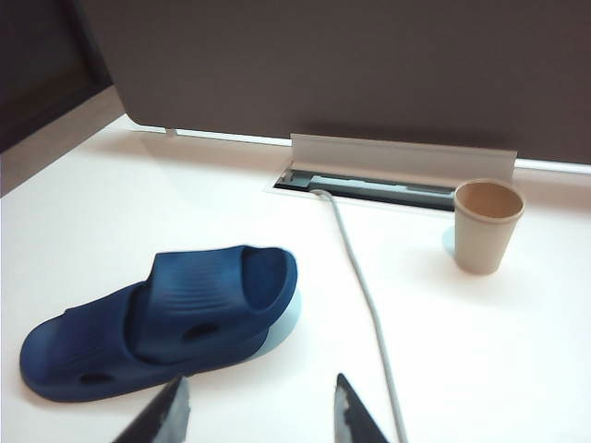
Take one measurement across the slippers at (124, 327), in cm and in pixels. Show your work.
True size ≈ 32.2 cm
Endpoints: (19, 356), (297, 282)
Size in pixels = √((297 − 19)² + (356 − 282)²) = 288 px
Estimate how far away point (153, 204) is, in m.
0.736
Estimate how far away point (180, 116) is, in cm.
88.4
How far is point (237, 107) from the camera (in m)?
0.808
